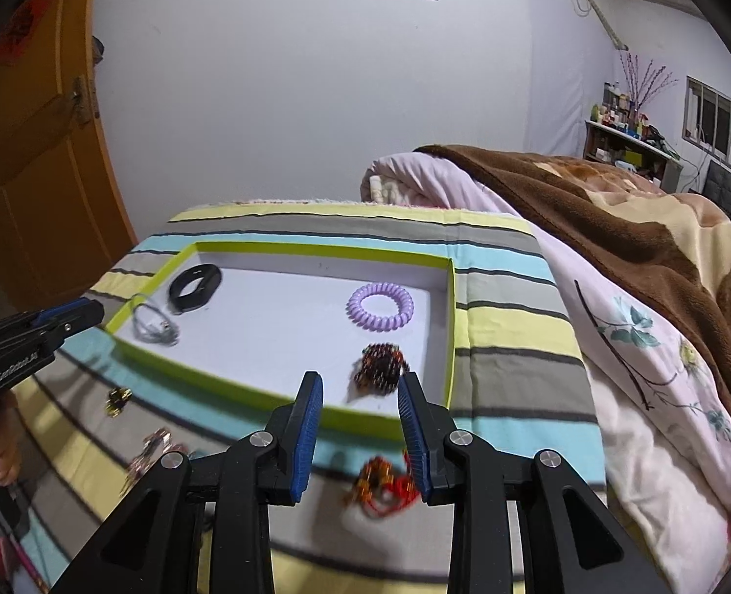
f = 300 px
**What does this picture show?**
A black gripper faces a white tray with a green rim that holds a few bands and bracelets, set on a striped cloth in a bedroom-like room.

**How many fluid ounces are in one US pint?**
16 fluid ounces

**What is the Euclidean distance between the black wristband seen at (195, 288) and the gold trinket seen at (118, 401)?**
about 129 millimetres

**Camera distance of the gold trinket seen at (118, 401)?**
about 167 millimetres

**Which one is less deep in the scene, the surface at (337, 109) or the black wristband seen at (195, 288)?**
the black wristband seen at (195, 288)

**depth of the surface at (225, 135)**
about 1034 millimetres

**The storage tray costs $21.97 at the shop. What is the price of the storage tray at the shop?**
The storage tray costs $21.97.

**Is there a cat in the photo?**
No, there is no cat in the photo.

